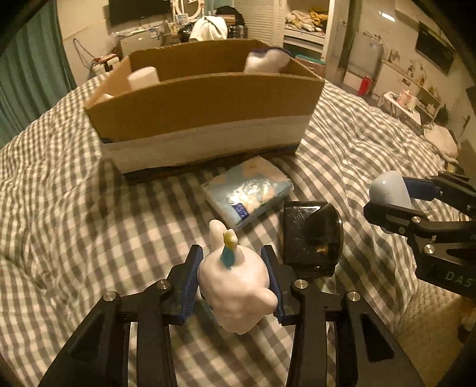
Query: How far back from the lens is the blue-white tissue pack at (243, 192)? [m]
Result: 0.161
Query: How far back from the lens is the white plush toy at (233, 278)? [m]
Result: 0.078
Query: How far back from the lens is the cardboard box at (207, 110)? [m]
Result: 0.133
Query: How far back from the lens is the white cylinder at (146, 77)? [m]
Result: 0.140
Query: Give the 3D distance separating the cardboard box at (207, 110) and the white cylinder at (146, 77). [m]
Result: 0.088
